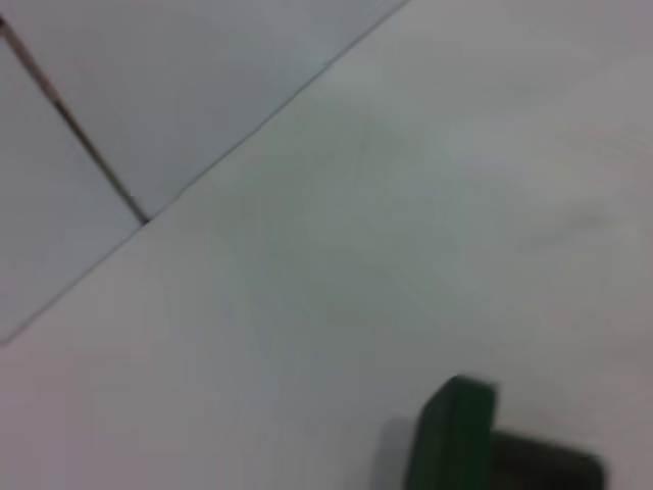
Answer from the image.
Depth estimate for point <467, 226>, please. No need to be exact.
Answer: 320 millimeters
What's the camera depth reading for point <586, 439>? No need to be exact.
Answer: 254 millimeters
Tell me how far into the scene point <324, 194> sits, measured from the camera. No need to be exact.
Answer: 346 millimeters
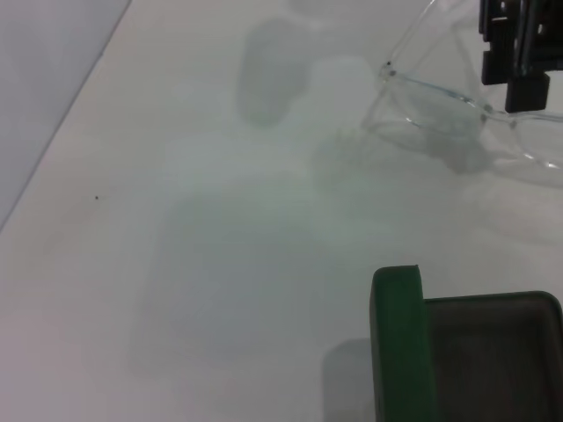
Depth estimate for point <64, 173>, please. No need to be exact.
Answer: 382 millimeters
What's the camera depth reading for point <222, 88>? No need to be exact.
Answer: 376 millimeters
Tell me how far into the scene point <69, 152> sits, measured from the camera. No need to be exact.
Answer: 390 millimeters
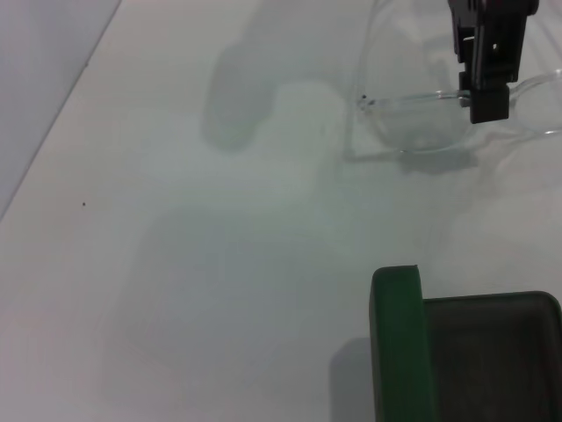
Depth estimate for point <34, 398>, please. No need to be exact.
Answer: 305 millimeters
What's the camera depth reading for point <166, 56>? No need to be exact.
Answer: 407 millimeters
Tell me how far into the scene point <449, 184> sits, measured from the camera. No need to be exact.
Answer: 287 millimeters
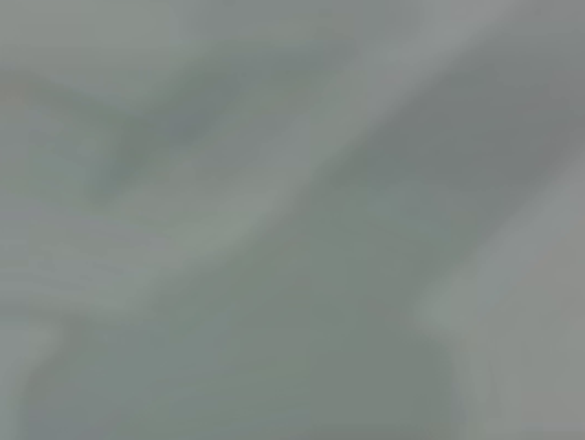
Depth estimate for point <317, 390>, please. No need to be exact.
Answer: 358 millimeters
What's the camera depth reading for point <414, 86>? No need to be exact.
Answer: 444 millimeters
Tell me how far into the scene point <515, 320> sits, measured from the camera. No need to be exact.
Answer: 364 millimeters
